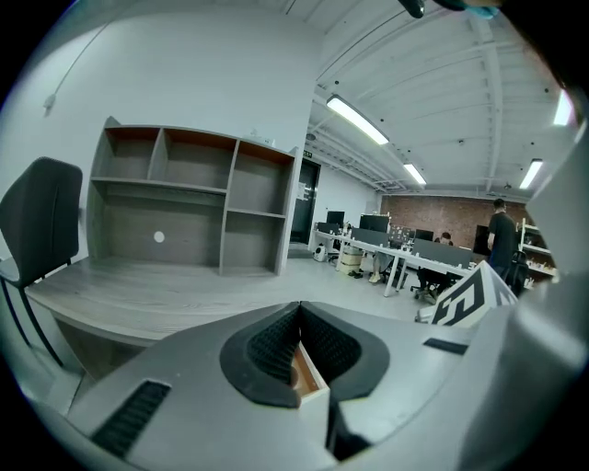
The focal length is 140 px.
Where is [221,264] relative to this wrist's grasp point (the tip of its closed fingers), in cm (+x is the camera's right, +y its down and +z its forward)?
(-30.6, 6.6, 40.6)

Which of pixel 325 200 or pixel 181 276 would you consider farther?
pixel 325 200

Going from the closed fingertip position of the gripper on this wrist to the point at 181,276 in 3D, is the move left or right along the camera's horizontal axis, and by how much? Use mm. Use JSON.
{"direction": "left", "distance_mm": 444}

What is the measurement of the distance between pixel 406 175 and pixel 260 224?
4351 mm

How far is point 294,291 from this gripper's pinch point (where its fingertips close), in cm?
43.9

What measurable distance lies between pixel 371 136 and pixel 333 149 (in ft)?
4.622

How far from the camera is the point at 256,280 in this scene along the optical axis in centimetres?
55.4

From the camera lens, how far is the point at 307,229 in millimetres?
3796

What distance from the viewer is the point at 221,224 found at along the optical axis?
60.1 cm

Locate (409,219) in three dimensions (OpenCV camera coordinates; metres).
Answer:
(3.683, -0.508, 3.749)

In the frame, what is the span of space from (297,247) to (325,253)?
756 mm

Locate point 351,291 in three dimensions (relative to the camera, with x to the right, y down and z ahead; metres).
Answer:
(0.879, 0.886, 2.013)

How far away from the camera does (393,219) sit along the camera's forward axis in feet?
13.771

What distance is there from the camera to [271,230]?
71.5 centimetres

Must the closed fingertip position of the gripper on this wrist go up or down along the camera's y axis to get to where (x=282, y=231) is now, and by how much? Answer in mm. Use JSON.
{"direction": "up", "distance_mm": 70}

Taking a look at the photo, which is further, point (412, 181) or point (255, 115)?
point (412, 181)

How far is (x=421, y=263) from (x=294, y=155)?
206.3cm

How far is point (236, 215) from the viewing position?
0.624 metres

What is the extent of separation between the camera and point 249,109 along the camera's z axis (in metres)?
0.531

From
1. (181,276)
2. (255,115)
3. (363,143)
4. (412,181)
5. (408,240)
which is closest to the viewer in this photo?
(181,276)

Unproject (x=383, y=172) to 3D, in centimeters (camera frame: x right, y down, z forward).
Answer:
(244.7, -174.5, 329.5)

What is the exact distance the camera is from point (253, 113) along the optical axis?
545 millimetres

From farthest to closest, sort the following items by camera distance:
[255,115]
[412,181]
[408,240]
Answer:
[412,181] → [408,240] → [255,115]

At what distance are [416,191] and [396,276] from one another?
3.138 metres

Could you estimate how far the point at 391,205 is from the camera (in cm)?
426.0

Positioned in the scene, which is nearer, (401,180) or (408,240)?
(408,240)

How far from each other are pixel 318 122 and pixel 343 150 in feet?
2.919
